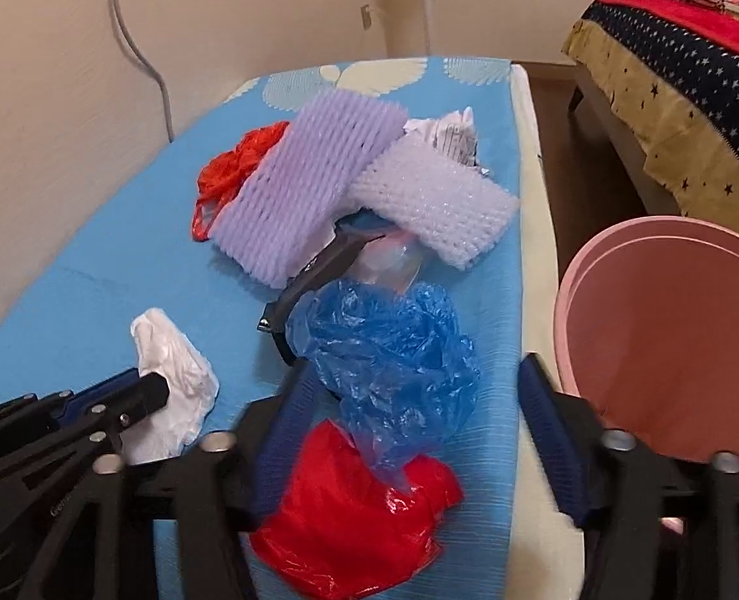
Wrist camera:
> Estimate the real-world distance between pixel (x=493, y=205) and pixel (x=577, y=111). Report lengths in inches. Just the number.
49.3
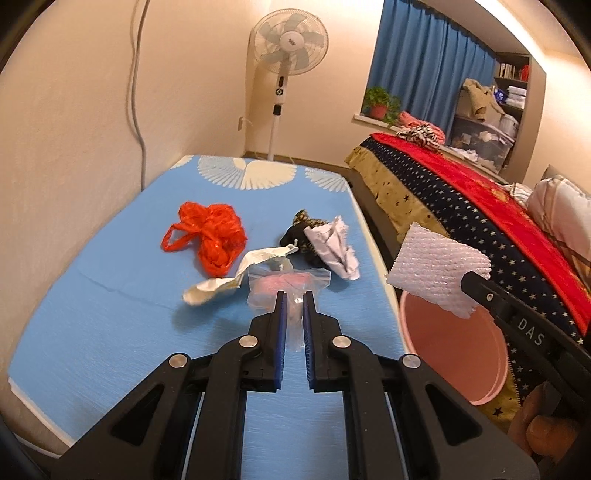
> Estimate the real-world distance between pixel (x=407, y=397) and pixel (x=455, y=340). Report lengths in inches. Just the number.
17.6
